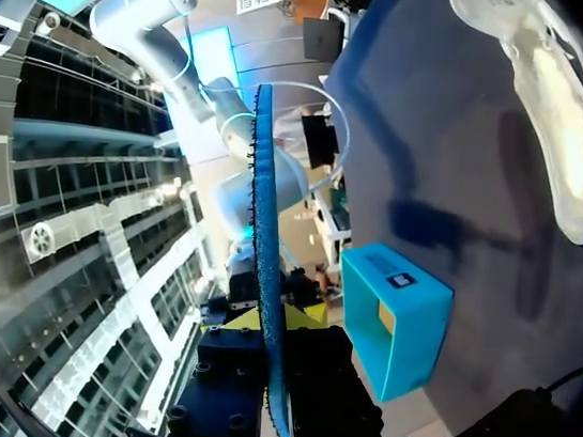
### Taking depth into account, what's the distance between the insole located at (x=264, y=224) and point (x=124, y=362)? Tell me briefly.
The distance is about 5.32 m.

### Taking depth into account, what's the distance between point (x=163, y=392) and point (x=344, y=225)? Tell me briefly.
The distance is about 5.18 m.

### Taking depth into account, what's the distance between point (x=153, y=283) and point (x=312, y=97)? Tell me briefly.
The distance is about 4.72 m.

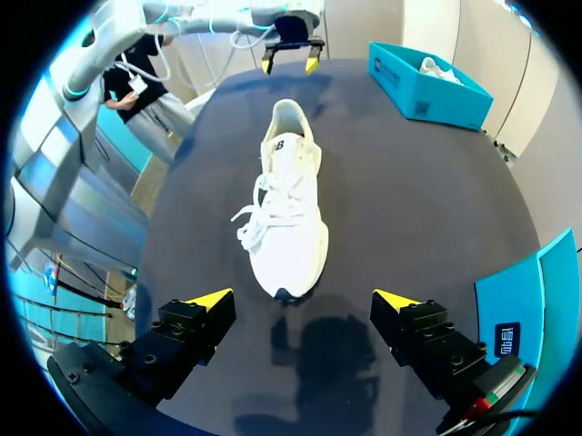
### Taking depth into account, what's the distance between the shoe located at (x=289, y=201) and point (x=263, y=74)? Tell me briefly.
The distance is about 0.74 m.

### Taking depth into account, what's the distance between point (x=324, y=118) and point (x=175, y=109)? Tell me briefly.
The distance is about 1.14 m.

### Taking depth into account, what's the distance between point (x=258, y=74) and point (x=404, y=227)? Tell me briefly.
The distance is about 0.84 m.

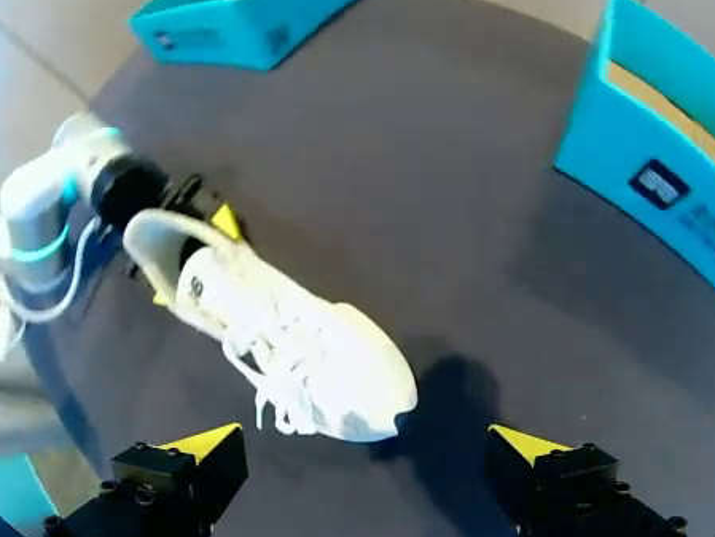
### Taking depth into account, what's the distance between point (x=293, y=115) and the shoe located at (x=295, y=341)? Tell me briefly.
The distance is about 0.30 m.

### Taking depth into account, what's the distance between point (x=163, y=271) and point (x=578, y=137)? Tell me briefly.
The distance is about 0.41 m.

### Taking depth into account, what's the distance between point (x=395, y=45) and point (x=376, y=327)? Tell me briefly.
The distance is about 0.40 m.

